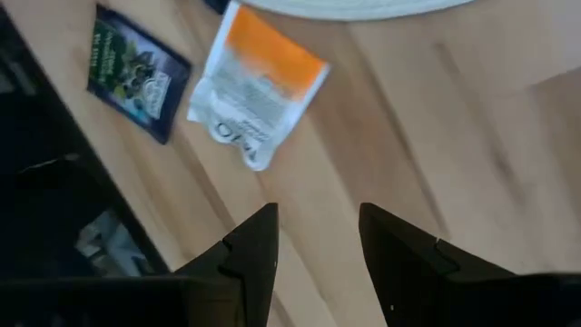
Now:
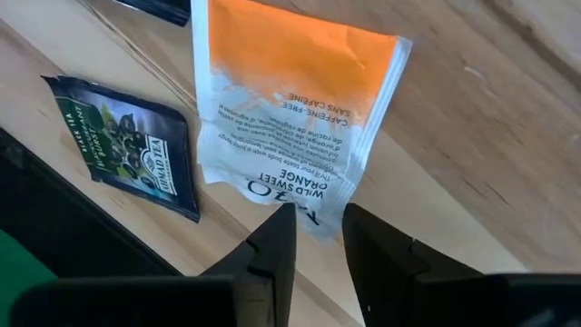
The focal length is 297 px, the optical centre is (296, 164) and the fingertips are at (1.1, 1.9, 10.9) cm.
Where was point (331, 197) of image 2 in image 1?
[268, 144]
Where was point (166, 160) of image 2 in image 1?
[164, 91]
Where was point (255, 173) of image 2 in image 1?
[226, 117]
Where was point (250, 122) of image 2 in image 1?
[235, 83]
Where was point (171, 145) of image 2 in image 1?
[173, 82]
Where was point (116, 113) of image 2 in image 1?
[140, 48]
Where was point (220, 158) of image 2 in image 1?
[206, 102]
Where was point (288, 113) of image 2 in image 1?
[260, 84]
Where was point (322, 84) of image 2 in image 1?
[283, 74]
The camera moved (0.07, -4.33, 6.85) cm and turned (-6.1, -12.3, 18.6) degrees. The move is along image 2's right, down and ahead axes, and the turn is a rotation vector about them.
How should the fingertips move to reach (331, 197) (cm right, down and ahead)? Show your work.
Same point in image 1: (268, 144)
Lens distortion: small
Without the rotation = (268, 144) rotated by (6.1, 12.3, -18.6) degrees = (321, 112)
Disparity in y = 112 - 197 = -85 px
Pixels from centre = 112 - 164 = -52 px
Depth = (focal length * move down - pixels from centre * move ahead) / disparity = (297 * (-4.33) - (-52) * 6.85) / (-85) = (-1286.01 - (-356.2)) / (-85) = -929.81 / (-85) = 10.9 cm
Right of the camera = (x - centre x) * depth / focal length = (331 - 296) * 10.9 / 297 = 1.3 cm
Down from the camera = (y - centre y) * depth / focal length = (197 - 164) * 10.9 / 297 = 1.2 cm
Offset = (right, down, depth) - fingertips = (1.3, 1.2, 10.9) - (1.1, 1.9, 10.9) = (0.2, -0.7, 0.0) cm
Between the fingers? yes
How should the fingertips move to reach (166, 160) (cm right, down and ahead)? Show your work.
Same point in image 1: (164, 91)
Lens distortion: small
Without the rotation = (164, 91) rotated by (6.1, 12.3, -18.6) degrees = (212, 98)
Disparity in y = 98 - 160 = -62 px
Pixels from centre = 98 - 164 = -66 px
Depth = (focal length * move down - pixels from centre * move ahead) / disparity = (297 * (-4.33) - (-66) * 6.85) / (-62) = (-1286.01 - (-452.1)) / (-62) = -833.91 / (-62) = 13.5 cm
Right of the camera = (x - centre x) * depth / focal length = (166 - 296) * 13.5 / 297 = -5.9 cm
Down from the camera = (y - centre y) * depth / focal length = (160 - 164) * 13.5 / 297 = -0.2 cm
Offset = (right, down, depth) - fingertips = (-5.9, -0.2, 13.5) - (1.1, 1.9, 10.9) = (-7.0, -2.1, 2.6) cm
Between the fingers? no
